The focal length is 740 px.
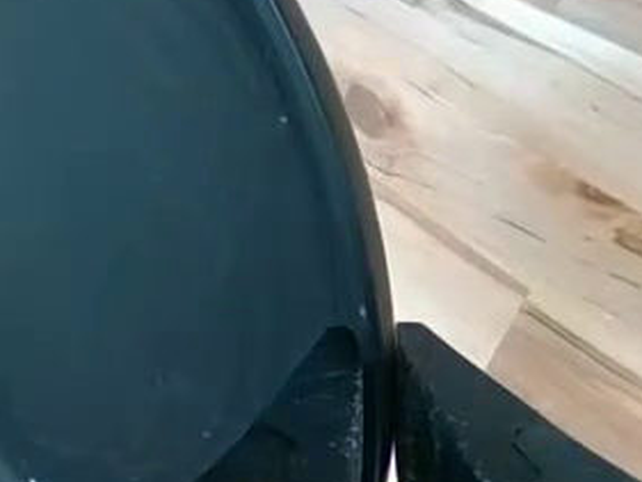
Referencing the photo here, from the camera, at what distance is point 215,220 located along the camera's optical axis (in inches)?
5.01

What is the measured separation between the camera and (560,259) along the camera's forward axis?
0.26 metres

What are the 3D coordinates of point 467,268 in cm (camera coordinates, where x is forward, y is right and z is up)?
(28.5, 5.6, -1.0)

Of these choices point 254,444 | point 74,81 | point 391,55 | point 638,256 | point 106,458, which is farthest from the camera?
point 391,55

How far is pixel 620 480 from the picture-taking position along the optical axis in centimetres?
6.4

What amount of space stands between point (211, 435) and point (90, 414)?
0.114ft

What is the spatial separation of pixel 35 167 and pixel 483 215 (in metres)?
0.17

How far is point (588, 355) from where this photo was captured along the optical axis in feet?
0.84

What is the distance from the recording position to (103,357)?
15.2 cm

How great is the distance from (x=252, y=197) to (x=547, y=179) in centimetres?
16.7

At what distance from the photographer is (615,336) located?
0.25 metres

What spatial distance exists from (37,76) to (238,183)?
5.1 centimetres

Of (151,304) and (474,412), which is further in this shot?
(151,304)

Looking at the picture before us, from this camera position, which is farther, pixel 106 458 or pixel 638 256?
pixel 638 256

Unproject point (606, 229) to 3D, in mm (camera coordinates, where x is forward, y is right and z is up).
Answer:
(248, 95, 4)

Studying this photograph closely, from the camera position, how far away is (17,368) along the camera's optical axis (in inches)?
6.61

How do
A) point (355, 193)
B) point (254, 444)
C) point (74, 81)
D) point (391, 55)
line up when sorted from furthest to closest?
1. point (391, 55)
2. point (74, 81)
3. point (355, 193)
4. point (254, 444)

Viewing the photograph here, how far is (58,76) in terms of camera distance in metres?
0.14

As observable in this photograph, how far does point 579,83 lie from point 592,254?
0.189 feet

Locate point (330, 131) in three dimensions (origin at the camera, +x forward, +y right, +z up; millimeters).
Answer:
(99, 1, 15)

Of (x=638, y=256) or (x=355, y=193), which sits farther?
(x=638, y=256)

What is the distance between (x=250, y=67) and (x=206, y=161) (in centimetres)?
2.0

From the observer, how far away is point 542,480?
0.207 feet
